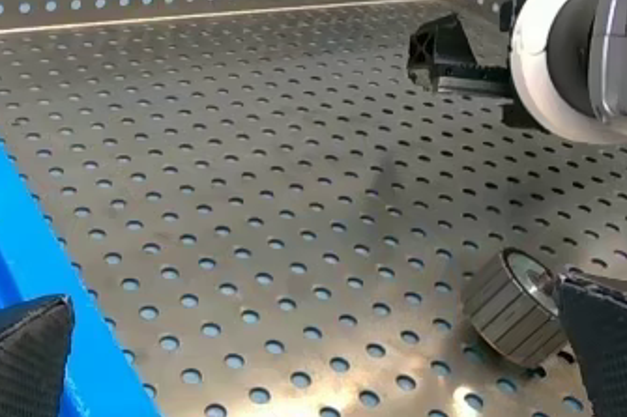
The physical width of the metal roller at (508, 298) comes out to 3.8 centimeters.
